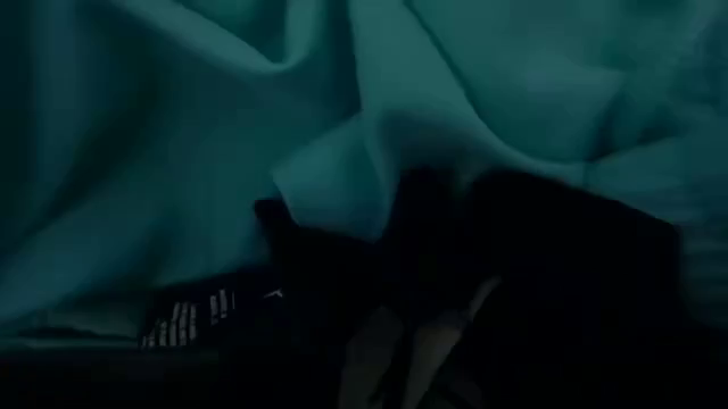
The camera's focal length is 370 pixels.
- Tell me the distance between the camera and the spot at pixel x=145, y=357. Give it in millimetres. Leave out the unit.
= 35
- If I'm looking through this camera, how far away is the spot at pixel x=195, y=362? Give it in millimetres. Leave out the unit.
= 34
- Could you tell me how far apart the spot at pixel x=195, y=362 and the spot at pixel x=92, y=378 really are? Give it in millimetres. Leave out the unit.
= 10
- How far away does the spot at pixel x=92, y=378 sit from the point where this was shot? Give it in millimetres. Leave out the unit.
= 35
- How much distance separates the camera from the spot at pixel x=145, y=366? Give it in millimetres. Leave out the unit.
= 35
